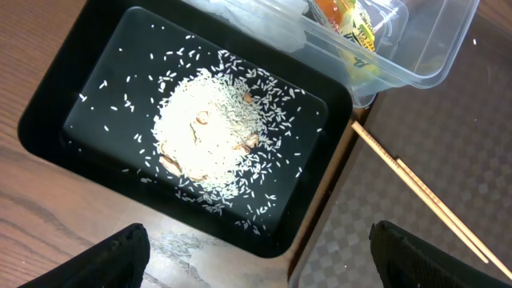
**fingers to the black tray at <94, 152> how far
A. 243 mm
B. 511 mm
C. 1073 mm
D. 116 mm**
A.

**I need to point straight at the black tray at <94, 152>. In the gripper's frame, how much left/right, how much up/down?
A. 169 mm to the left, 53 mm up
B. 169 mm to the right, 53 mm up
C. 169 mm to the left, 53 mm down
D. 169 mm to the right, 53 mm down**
C.

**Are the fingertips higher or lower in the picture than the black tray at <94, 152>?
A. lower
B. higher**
A.

